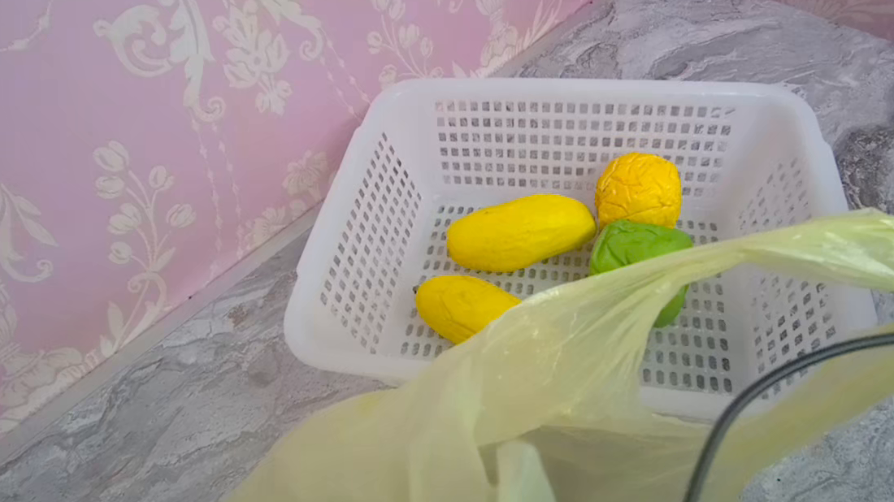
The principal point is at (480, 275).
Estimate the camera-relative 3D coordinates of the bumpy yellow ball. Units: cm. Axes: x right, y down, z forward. 12.6, -6.0, 42.6
